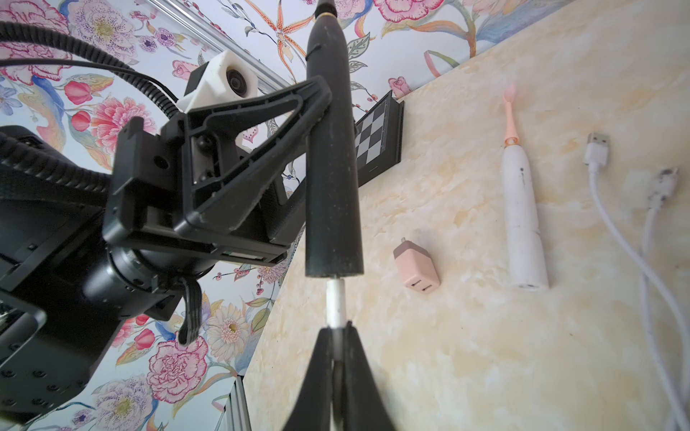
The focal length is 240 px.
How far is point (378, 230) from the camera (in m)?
0.40
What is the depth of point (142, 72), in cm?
56.8
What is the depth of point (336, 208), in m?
0.10
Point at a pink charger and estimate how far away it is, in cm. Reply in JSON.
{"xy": [415, 270], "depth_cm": 25.6}
